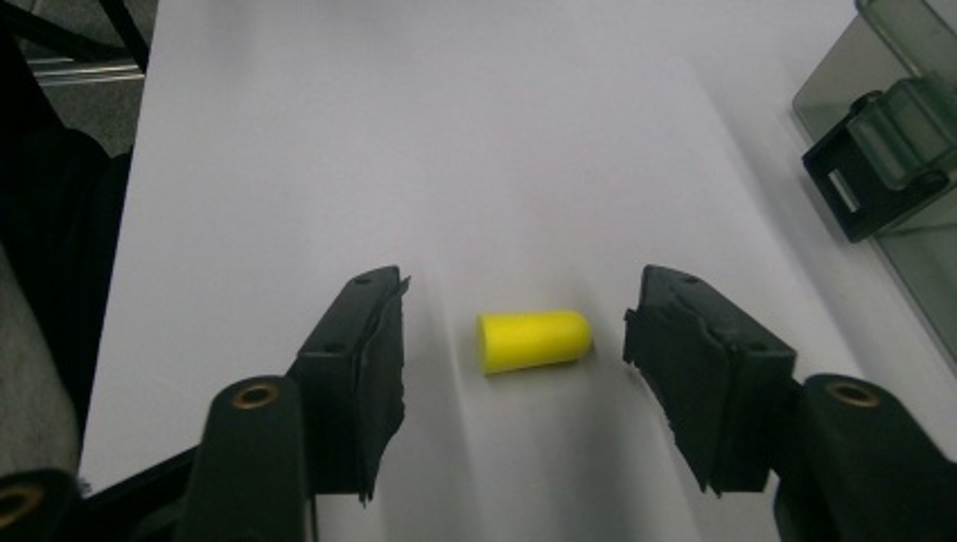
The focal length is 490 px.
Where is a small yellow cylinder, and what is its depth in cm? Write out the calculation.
Pixel: (527, 339)
Endpoints: (479, 345), (588, 329)
Apparent size = √((588 − 479)² + (345 − 329)²) = 110 px
Actual size ≈ 2.4 cm
Depth = focal length × actual size / apparent size = 490 × 2.4 / 110 = 10.7 cm
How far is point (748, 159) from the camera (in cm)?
14.1
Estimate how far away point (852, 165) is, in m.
0.12
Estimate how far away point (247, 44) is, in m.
0.15
